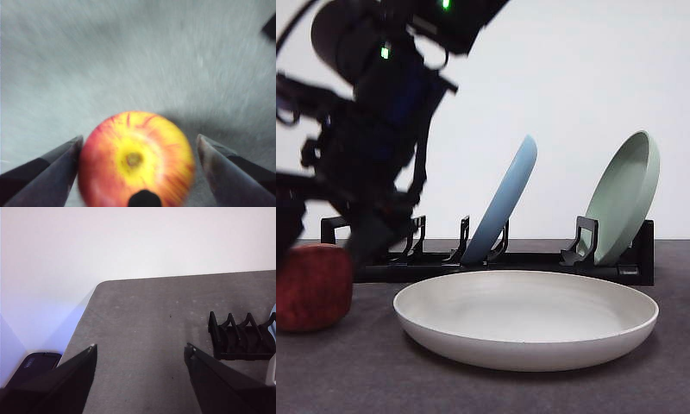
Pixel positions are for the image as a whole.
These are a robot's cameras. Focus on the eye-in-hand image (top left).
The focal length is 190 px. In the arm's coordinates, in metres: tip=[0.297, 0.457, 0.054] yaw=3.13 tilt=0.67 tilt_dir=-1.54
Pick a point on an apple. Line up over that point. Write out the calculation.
Apple: pixel (136, 165)
Going straight down, the gripper lands at: (141, 140)
Offset right in the picture ≈ -0.001 m
Offset up in the picture ≈ -0.016 m
Picture right, in the arm's axes = (cos(yaw), sin(yaw)) = (cos(3.13), sin(3.13)) = (-1.000, 0.012)
Picture up, in the arm's axes = (-sin(yaw), cos(yaw)) = (-0.012, -1.000)
Move = offset right × picture right + offset up × picture up = -0.001 × (-1.000, 0.012) + (-0.016) × (-0.012, -1.000) = (0.001, 0.016) m
Target = tip + move = (0.297, 0.457) + (0.001, 0.016) = (0.298, 0.473) m
Distance to move = √(0.001² + 0.016²) = 0.016 m
Lined up before the move (within 0.02 m)? 0.016 < 0.02, so yes
